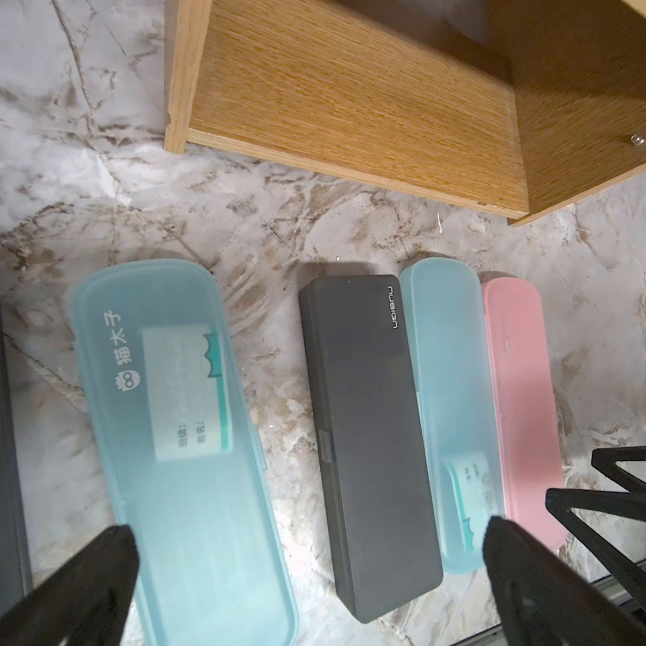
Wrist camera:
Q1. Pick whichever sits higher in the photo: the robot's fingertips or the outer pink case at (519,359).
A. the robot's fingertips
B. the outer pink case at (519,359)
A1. B. the outer pink case at (519,359)

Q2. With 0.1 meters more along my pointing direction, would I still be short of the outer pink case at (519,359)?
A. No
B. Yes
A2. B. Yes

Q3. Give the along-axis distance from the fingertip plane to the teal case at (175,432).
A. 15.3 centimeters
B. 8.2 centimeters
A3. B. 8.2 centimeters

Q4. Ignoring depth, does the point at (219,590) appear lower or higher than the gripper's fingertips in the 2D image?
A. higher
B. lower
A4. B. lower

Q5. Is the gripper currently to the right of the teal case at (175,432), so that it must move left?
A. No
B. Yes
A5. B. Yes

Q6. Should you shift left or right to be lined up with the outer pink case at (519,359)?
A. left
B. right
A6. B. right

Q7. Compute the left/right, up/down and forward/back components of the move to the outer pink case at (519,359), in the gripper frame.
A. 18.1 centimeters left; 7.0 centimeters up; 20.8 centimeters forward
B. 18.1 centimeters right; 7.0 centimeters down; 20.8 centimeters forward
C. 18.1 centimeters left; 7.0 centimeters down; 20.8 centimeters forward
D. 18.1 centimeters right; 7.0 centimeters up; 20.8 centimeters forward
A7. B. 18.1 centimeters right; 7.0 centimeters down; 20.8 centimeters forward

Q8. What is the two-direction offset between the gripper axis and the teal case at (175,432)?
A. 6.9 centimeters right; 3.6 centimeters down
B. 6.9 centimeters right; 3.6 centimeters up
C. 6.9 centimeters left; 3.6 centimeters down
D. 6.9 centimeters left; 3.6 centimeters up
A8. C. 6.9 centimeters left; 3.6 centimeters down

